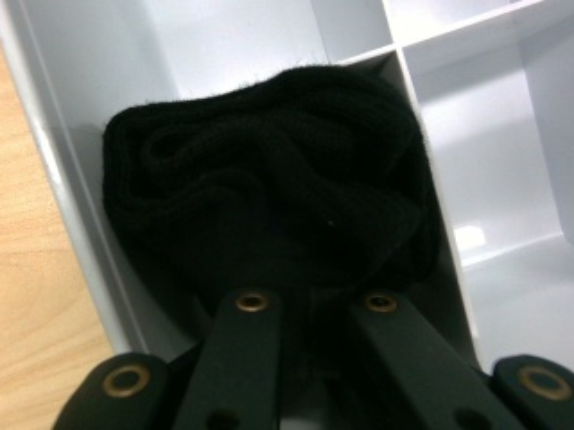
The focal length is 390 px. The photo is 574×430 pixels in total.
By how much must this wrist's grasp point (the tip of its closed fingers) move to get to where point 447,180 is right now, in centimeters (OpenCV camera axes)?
(5.4, -2.0, 2.5)

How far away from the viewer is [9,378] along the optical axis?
0.138 metres

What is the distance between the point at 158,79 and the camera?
0.406 ft

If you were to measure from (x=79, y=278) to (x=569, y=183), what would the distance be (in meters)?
0.168

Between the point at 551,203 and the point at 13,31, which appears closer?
the point at 13,31

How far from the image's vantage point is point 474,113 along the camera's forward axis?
0.136 metres

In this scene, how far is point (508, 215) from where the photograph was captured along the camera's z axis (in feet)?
0.464

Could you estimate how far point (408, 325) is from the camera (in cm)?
6.5

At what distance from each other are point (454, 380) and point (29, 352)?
14.8 cm

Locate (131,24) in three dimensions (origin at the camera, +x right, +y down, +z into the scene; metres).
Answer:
(-0.047, -0.058, 0.114)

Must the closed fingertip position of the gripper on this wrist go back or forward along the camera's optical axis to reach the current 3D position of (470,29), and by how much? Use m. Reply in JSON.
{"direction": "back", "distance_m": 0.030}

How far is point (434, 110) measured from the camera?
0.442 ft

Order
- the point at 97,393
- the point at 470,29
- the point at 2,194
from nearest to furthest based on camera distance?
the point at 97,393, the point at 470,29, the point at 2,194

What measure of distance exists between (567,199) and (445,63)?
2.38 inches

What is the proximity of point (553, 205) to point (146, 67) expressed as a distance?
0.144 meters

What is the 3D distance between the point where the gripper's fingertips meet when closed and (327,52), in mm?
65

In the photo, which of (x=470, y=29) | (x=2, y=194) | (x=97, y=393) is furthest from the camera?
(x=2, y=194)

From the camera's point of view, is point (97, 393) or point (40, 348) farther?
point (40, 348)

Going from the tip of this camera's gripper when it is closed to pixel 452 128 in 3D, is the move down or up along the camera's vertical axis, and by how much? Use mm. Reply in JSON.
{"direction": "up", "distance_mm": 37}

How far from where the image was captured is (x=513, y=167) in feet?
0.456

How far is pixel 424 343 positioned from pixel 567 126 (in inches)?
4.04

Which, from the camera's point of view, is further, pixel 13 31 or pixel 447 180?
pixel 447 180

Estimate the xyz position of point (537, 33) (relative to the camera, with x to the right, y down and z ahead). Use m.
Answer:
(0.076, -0.056, 0.124)

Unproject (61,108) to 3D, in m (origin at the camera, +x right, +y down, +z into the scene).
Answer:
(-0.036, -0.017, 0.059)

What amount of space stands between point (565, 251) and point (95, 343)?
0.168 m

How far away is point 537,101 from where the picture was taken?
0.438 ft

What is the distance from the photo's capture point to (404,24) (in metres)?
0.131
